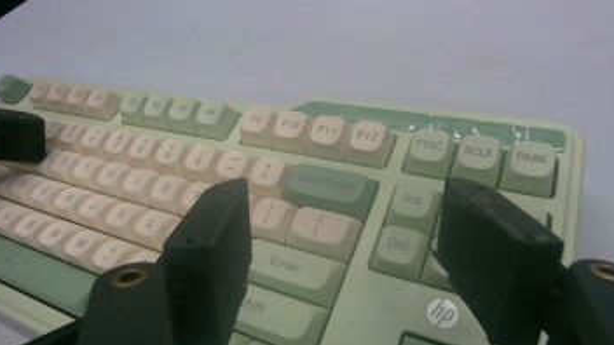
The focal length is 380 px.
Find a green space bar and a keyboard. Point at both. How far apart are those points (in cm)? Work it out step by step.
Green space bar: pixel (32, 272), depth ≈ 16.8 cm
Keyboard: pixel (358, 344), depth ≈ 12.7 cm
Offset in the image plane ≈ 14.2 cm
Depth offset = 16.8 - 12.7 = 4.1 cm
Distance = sqrt(offset in the image plane^2 + depth offset^2) = sqrt(14.2^2 + 4.1^2) = 14.8 cm
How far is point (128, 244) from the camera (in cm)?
16.5
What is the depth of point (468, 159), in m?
0.146
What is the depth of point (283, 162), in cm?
16.7
